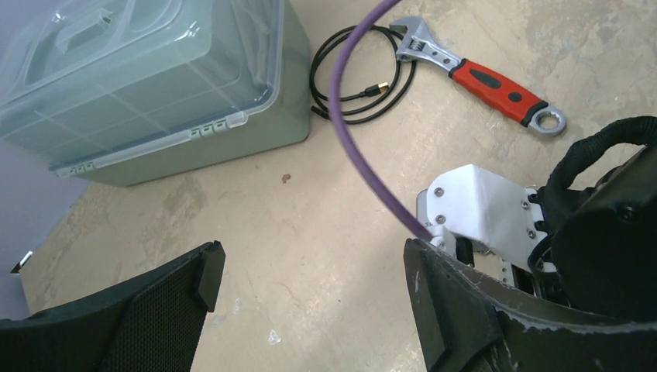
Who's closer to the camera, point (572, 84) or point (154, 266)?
Point (572, 84).

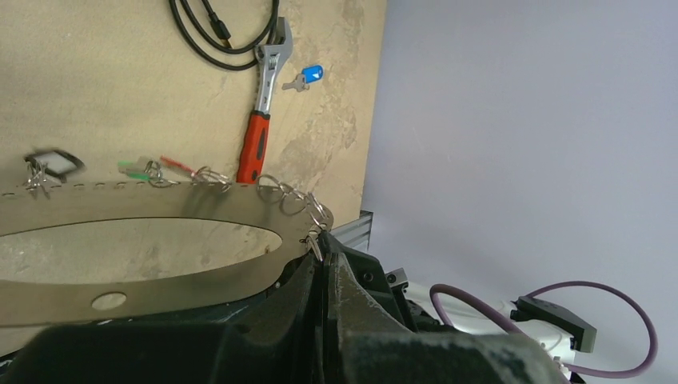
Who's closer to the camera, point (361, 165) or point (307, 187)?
Point (307, 187).

